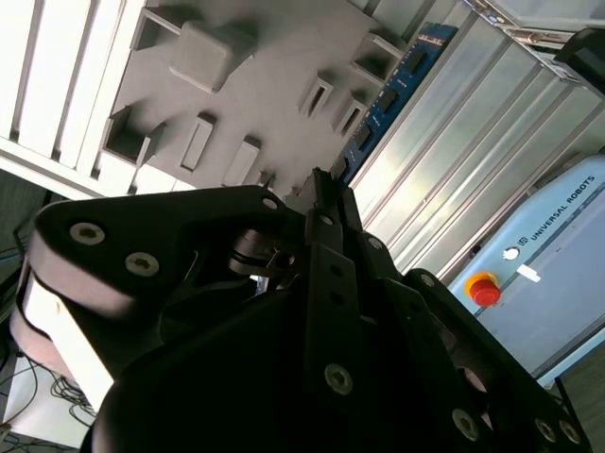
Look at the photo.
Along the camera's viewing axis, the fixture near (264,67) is 0.326 metres out.
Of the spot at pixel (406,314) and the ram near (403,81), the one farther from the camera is the ram near (403,81).
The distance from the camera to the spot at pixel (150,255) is 0.078 metres.
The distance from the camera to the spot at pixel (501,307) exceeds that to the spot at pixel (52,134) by 0.075 metres.
